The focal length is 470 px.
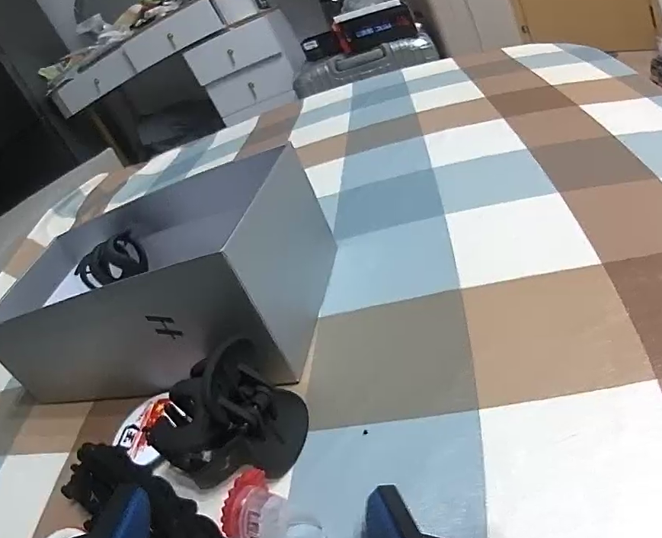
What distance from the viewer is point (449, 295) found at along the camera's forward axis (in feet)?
0.63

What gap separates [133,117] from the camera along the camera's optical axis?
2095 mm

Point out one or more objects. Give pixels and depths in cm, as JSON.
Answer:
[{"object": "box", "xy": [172, 308], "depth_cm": 16.7}, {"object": "scrunchie", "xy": [164, 533], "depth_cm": 12.1}]

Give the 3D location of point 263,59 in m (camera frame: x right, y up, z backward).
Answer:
(-0.218, 0.790, -1.614)

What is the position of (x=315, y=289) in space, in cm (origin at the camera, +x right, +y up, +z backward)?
(-0.7, -0.9, -21.2)

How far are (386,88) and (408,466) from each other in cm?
45.4

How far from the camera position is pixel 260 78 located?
165.9cm

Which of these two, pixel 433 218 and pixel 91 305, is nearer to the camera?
pixel 91 305

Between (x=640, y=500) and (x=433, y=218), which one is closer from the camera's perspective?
(x=640, y=500)

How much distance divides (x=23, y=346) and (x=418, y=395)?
0.20m

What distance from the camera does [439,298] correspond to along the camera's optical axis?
193 millimetres

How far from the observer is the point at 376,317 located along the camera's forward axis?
0.20 m

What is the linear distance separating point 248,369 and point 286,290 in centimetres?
4.3

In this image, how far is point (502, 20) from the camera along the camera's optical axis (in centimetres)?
140.1

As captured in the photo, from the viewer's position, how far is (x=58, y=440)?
20.7cm

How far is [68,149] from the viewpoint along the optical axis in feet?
5.95

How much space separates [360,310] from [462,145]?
0.17 m

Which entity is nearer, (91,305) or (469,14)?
(91,305)
